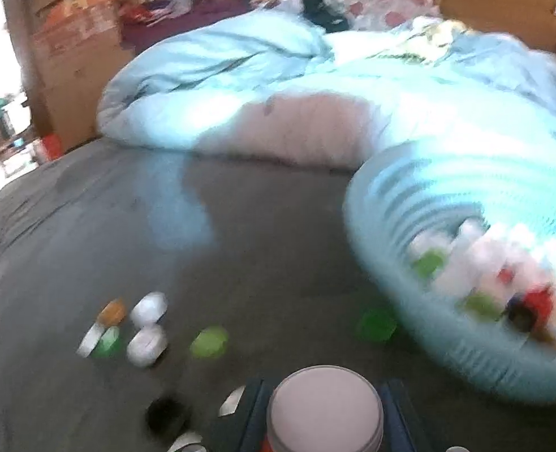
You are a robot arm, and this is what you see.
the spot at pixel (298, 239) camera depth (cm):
41.8
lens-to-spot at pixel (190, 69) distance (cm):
80.9
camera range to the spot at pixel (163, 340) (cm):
30.3
